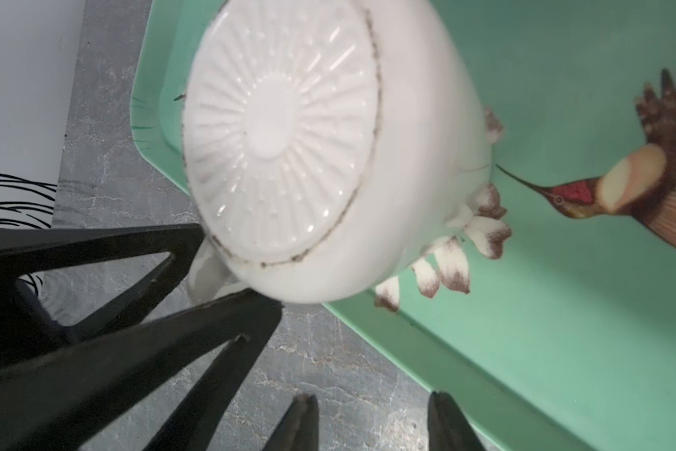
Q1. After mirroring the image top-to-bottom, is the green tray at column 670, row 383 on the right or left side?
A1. right

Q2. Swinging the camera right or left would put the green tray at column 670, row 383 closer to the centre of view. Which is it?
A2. right

